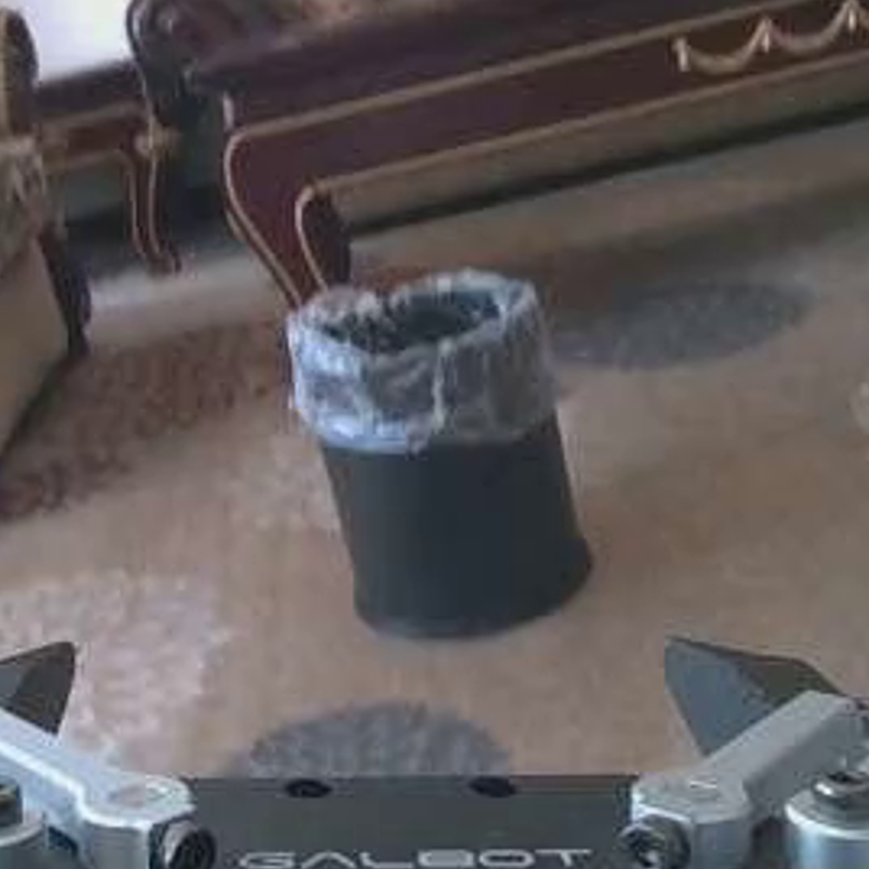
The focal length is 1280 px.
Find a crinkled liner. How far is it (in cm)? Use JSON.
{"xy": [478, 387], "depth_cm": 106.1}
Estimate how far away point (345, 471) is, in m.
1.121
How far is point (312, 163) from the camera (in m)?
1.700
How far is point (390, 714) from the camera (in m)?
1.043
